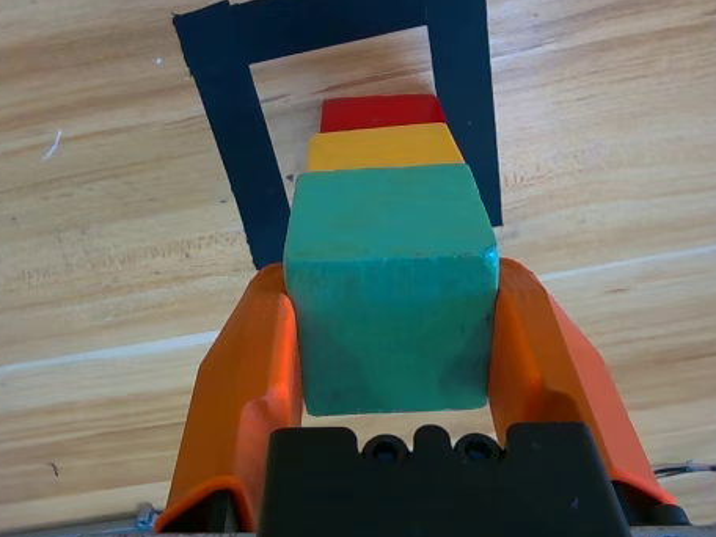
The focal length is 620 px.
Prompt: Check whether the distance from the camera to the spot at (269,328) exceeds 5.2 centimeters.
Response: yes

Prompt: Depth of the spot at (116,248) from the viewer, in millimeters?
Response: 250 millimeters

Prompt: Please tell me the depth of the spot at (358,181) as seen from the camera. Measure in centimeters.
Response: 14.7 centimeters

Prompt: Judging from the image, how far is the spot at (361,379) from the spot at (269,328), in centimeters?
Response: 3.1 centimeters

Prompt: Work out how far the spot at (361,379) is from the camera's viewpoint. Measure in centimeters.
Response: 14.0 centimeters

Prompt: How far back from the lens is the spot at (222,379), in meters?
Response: 0.109 meters

